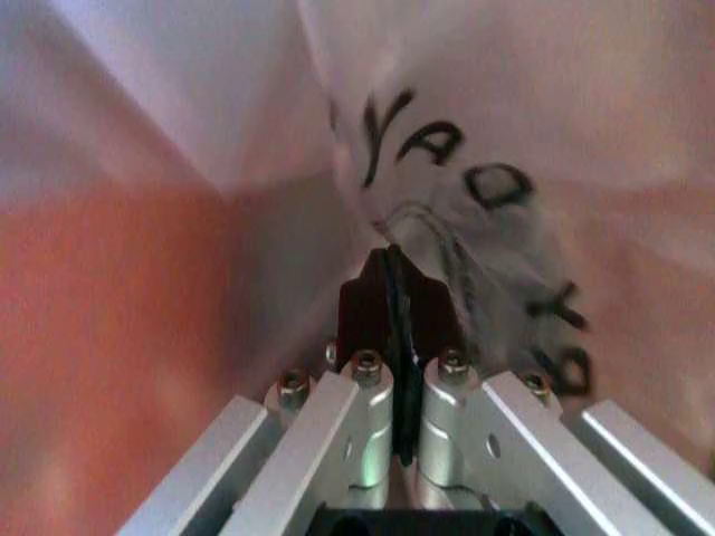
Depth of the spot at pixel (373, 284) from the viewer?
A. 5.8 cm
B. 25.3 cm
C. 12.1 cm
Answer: C. 12.1 cm
